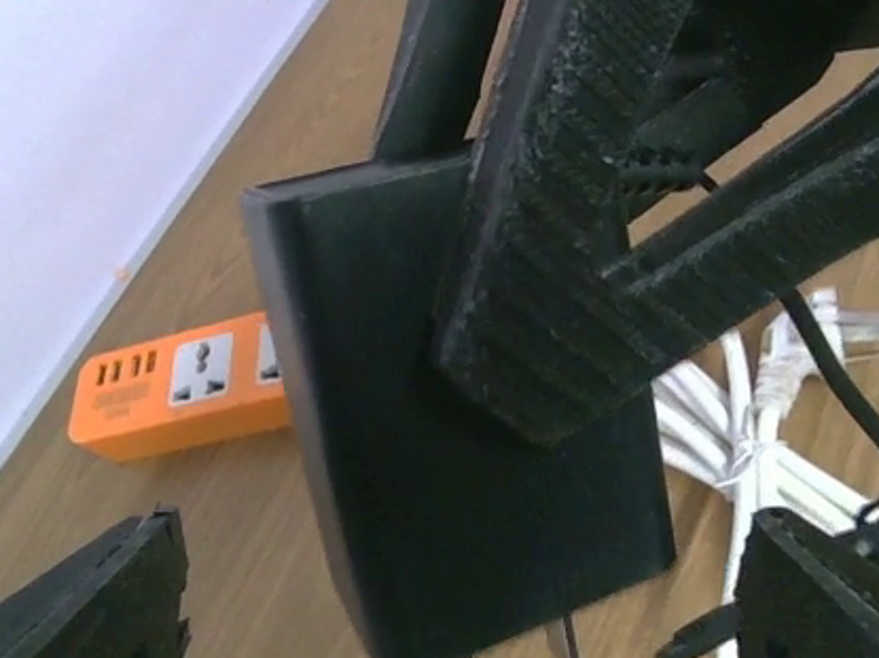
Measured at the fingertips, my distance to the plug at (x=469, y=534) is 2 centimetres.
